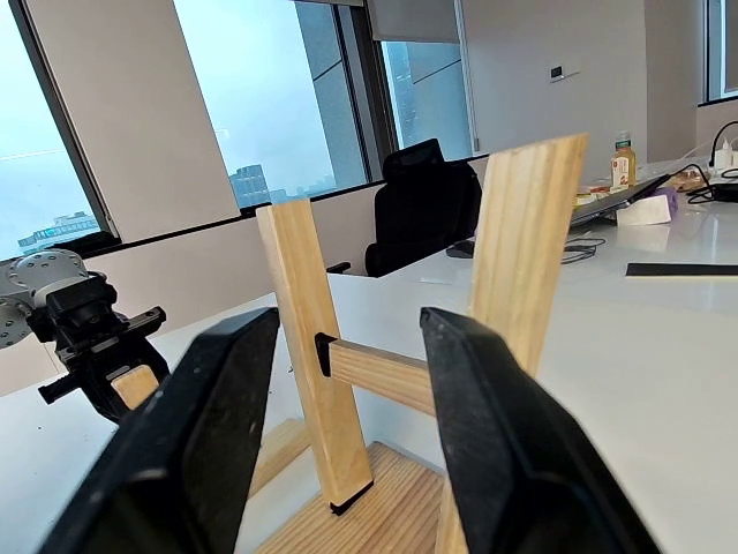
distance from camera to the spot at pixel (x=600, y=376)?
approximately 33.7 centimeters
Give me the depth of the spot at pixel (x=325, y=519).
approximately 23.9 centimeters
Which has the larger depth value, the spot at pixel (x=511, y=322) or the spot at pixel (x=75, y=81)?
the spot at pixel (x=75, y=81)
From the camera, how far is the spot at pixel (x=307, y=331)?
approximately 23.5 centimeters
